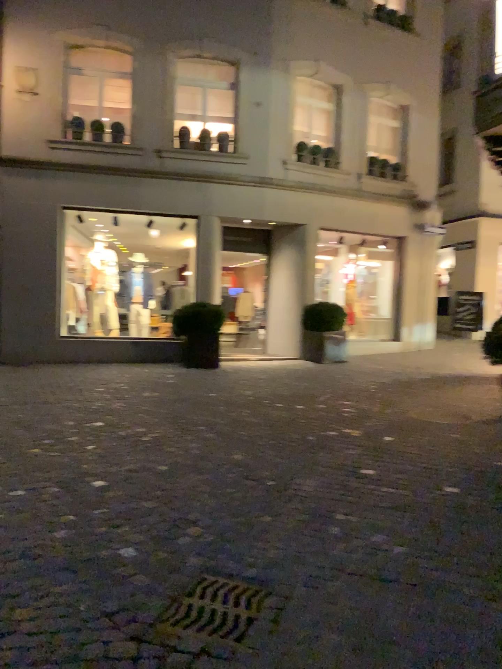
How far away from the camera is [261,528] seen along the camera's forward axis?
127 inches

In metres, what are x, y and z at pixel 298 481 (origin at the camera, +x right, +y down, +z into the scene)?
(0.35, 1.11, 4.00)

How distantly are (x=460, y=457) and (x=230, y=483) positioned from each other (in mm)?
1967

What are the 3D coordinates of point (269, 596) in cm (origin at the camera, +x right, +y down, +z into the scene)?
(9, 122, 252)

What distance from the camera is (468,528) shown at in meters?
3.23

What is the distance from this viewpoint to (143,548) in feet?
9.57

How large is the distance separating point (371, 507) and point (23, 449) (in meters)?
2.67

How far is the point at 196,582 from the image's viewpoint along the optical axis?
2.62 meters

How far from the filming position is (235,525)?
128 inches

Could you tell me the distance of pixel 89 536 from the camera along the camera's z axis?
3.02 meters

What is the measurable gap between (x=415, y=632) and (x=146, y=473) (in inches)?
91.0

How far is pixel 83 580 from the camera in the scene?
2572 millimetres

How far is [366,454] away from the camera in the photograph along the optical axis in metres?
4.60

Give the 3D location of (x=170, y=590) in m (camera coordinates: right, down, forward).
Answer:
(-0.37, 1.21, 2.54)

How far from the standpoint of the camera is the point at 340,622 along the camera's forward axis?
2.31 metres
